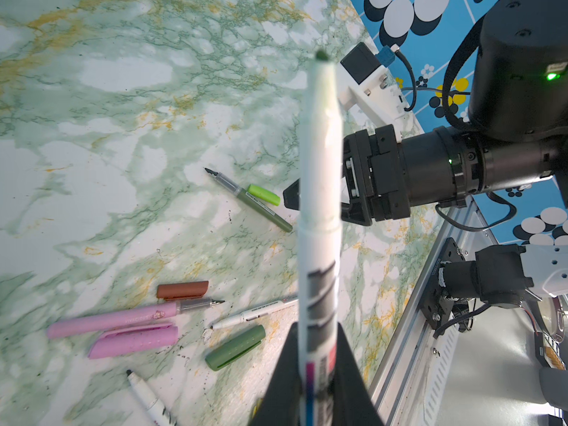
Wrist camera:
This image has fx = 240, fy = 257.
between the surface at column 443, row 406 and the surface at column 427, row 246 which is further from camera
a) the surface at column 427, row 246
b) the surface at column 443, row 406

a

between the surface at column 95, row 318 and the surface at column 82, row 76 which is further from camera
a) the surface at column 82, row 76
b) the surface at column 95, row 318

a

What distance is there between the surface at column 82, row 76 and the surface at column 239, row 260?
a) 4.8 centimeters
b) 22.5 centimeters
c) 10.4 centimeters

b

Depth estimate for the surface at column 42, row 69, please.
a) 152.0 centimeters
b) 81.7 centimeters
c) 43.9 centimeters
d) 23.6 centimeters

d

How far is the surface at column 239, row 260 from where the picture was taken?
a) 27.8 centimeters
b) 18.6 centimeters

a

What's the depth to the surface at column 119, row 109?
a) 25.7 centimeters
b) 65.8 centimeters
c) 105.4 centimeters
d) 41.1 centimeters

a

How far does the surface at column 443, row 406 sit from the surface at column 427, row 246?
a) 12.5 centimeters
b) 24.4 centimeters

b

